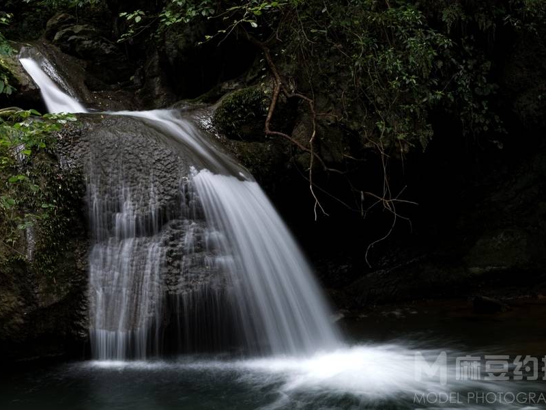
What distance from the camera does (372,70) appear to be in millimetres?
6551

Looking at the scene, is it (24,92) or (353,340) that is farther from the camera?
(24,92)

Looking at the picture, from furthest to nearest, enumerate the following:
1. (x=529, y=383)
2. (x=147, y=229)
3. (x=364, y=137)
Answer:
(x=364, y=137), (x=147, y=229), (x=529, y=383)

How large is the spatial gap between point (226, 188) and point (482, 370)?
3.13 meters

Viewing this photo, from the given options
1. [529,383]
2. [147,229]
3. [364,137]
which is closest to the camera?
[529,383]

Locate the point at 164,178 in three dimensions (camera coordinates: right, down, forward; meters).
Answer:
(-1.17, -0.29, 5.15)

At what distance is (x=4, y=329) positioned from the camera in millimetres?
4647

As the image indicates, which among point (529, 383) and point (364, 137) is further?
point (364, 137)

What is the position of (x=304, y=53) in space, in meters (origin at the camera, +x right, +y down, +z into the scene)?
(0.44, -2.09, 6.65)

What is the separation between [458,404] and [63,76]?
785 centimetres

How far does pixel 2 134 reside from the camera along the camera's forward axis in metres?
3.50

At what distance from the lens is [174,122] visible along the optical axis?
638 centimetres

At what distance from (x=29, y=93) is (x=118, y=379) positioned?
5015 mm

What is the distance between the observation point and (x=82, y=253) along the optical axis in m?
4.97

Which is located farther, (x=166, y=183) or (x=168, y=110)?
(x=168, y=110)

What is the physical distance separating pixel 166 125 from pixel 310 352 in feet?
10.8

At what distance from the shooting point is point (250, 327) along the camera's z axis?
197 inches

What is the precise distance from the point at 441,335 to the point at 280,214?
2.56 metres

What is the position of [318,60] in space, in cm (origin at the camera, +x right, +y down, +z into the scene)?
(62, -199, 665)

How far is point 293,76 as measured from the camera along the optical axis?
6598 millimetres

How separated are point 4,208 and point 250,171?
2787 millimetres

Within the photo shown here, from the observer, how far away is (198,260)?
4892mm

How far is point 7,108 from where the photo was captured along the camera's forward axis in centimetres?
555
